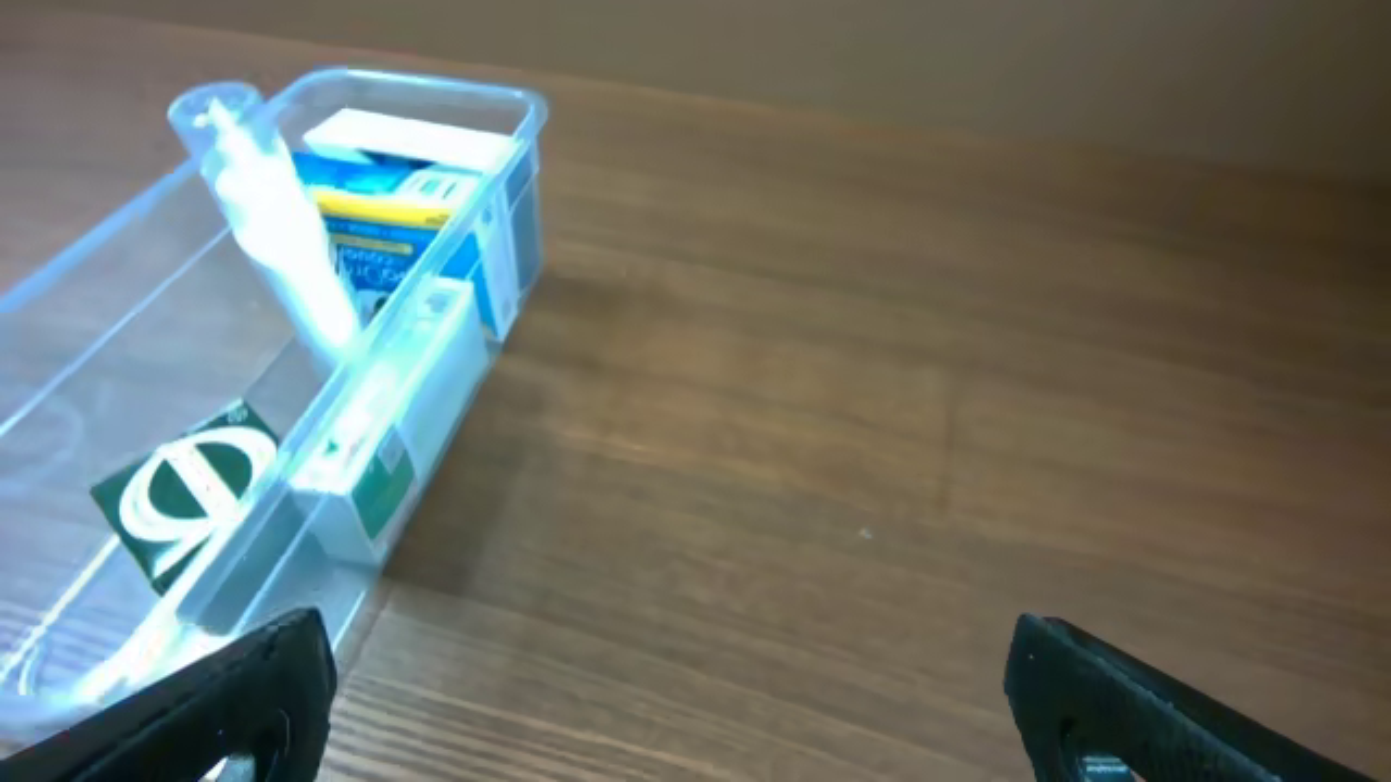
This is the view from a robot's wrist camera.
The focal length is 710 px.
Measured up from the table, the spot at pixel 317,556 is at 3.5 cm.
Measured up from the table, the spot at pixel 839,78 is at 2.7 cm.
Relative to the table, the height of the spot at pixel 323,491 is 5.5 cm.
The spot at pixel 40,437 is 3.5 cm above the table.
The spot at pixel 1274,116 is 4.6 cm above the table.
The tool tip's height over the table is 16.9 cm.
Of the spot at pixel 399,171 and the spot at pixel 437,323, the spot at pixel 399,171 is higher.
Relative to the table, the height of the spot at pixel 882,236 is 0.0 cm.
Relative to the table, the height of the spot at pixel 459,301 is 5.5 cm.
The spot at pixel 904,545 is 0.0 cm above the table.
